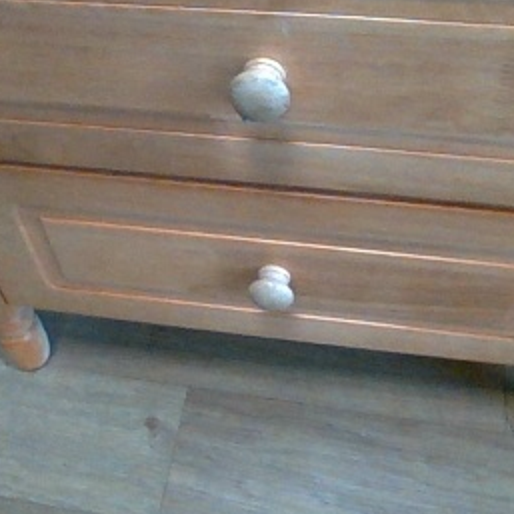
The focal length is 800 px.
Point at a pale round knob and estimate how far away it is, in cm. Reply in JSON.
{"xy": [263, 95], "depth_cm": 31.7}
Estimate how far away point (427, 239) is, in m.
0.40
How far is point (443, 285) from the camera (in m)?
0.43
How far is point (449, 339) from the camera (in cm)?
46.9
